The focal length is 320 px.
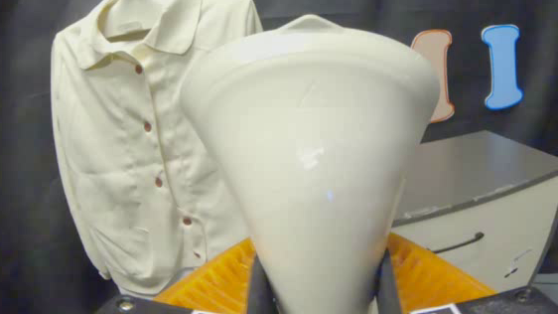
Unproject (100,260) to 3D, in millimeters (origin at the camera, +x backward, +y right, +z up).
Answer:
(-567, -383, -276)

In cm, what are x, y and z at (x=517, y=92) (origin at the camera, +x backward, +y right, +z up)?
(-80.8, 76.9, 19.9)

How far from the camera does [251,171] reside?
0.107 metres

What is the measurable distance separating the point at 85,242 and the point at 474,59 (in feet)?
3.736

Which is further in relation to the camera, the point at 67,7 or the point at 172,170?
the point at 67,7

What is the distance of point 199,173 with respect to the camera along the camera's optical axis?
1.650ft

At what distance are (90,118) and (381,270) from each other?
505mm

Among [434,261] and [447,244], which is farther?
[447,244]

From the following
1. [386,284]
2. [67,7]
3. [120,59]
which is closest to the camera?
[386,284]

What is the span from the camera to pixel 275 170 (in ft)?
0.334

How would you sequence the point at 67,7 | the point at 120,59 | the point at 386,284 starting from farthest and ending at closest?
1. the point at 67,7
2. the point at 120,59
3. the point at 386,284

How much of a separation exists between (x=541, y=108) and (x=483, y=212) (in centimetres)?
73.1

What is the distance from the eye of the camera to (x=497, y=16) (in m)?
0.719

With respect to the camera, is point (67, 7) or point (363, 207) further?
point (67, 7)

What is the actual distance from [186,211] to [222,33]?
13.17 inches

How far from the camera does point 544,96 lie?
30.59 inches

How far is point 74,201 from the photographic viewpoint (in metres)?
0.513

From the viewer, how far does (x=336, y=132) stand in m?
0.098

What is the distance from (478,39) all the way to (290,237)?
96.2 centimetres

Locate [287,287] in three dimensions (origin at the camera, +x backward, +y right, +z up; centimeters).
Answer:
(-11.0, 0.1, -5.6)

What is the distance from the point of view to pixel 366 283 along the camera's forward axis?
4.33 inches

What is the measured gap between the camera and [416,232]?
0.417 m

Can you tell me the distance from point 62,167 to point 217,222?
310 millimetres
